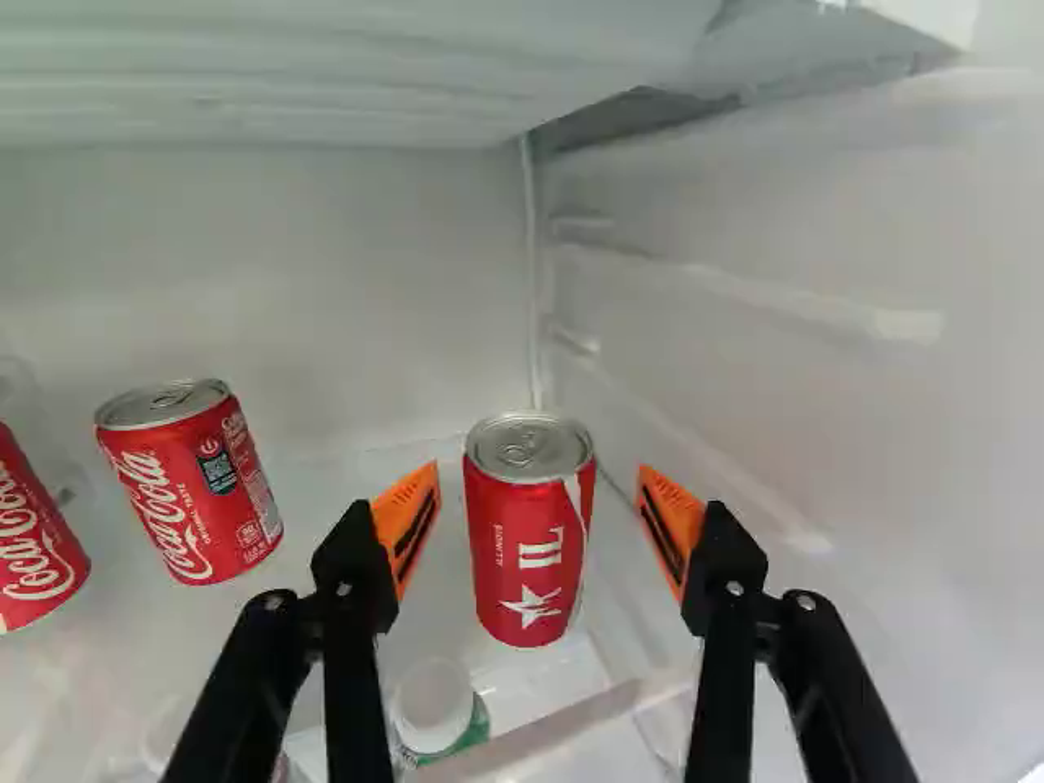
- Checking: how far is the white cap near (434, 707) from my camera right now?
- 193 millimetres
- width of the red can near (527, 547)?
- 52 millimetres
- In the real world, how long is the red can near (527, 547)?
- 111 millimetres
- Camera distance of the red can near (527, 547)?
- 155 millimetres
